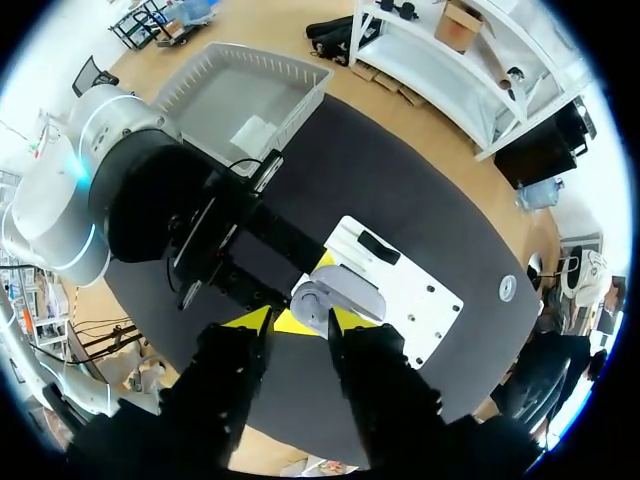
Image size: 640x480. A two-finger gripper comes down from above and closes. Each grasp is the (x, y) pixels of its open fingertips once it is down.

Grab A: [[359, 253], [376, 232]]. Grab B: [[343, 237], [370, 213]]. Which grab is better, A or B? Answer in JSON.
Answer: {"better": "A", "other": "slips"}

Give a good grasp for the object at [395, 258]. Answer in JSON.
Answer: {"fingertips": [[367, 259], [382, 236]]}

